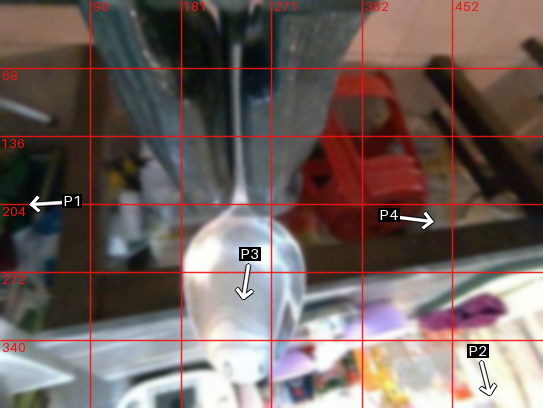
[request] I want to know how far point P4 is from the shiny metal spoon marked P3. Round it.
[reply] 1.28 meters.
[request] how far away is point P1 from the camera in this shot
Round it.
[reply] 0.93 meters.
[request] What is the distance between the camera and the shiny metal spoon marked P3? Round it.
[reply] 0.12 meters.
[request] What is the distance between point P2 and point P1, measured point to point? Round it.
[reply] 1.55 meters.
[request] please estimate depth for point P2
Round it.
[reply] 1.16 meters.
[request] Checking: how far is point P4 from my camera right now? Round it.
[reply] 1.25 meters.
